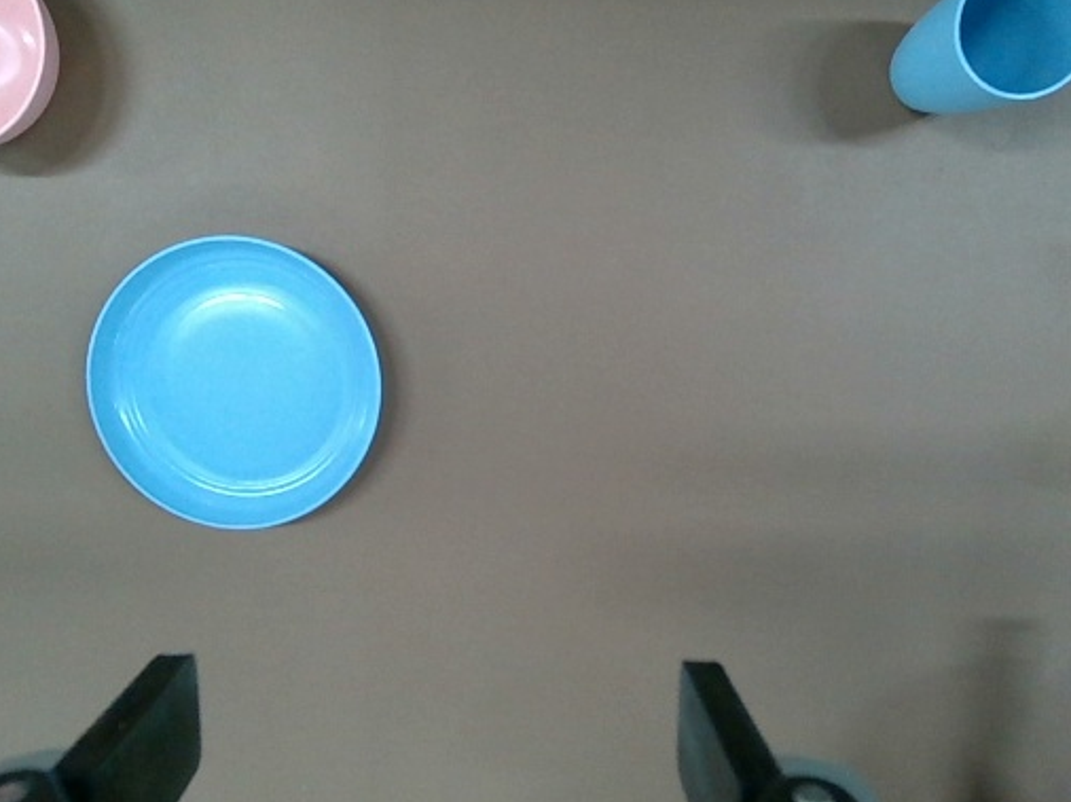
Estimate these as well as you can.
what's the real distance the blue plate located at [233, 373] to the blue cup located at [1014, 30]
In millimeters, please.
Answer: 544 mm
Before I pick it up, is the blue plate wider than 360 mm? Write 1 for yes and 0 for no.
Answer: 0
